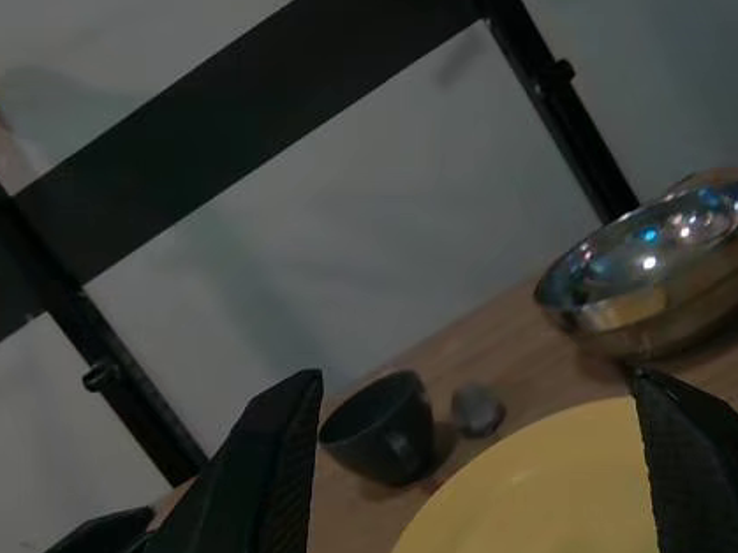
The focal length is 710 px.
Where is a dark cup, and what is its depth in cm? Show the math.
Pixel: (377, 435)
Edge pixels: (342, 466), (431, 406)
Size in the image = √((431 − 342)² + (466 − 406)²) = 107 px
Actual size ≈ 8.1 cm
Distance = focal length × actual size / size in the image = 710 × 8.1 / 107 = 53.7 cm
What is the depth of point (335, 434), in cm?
56.4
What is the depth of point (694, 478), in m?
0.09
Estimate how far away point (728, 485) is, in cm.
7.6
